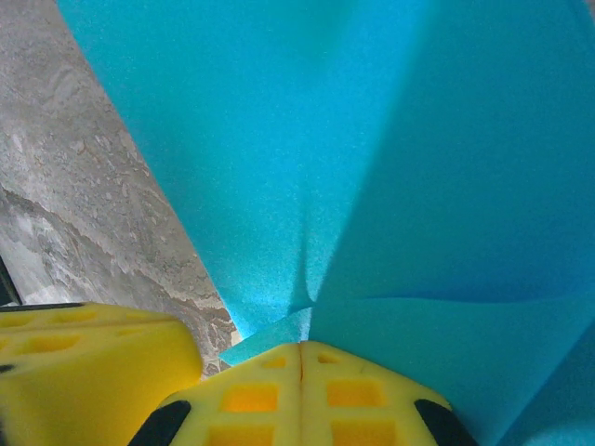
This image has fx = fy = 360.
**What's the distance from my viewpoint to the sheet at pixel (279, 139) in millimeters?**
73

**Which lies at a shorter distance from the camera: the surface at (334, 347) or the surface at (97, 220)?**
surface at (334, 347)

**Please determine how far apart the sheet at pixel (279, 139) and the surface at (259, 309) are. Measure in millimeters.**
49

**Looking at this photo, what's the depth of the surface at (360, 124) in millimeters?**
60

